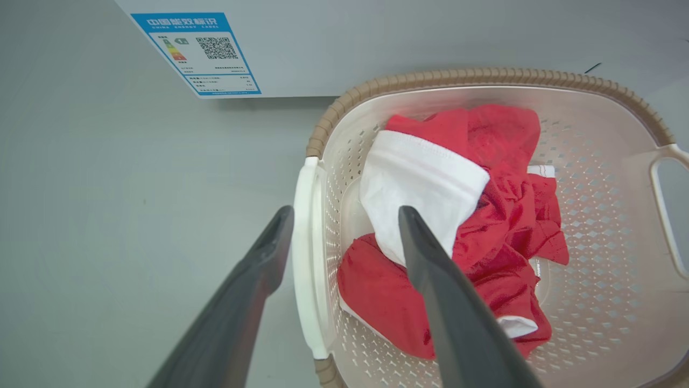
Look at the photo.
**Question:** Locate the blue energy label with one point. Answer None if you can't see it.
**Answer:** (196, 54)

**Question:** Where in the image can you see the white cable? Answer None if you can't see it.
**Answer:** None

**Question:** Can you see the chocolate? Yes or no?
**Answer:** no

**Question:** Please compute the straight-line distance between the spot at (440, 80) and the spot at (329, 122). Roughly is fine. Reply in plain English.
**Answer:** It comes to 0.09 meters.

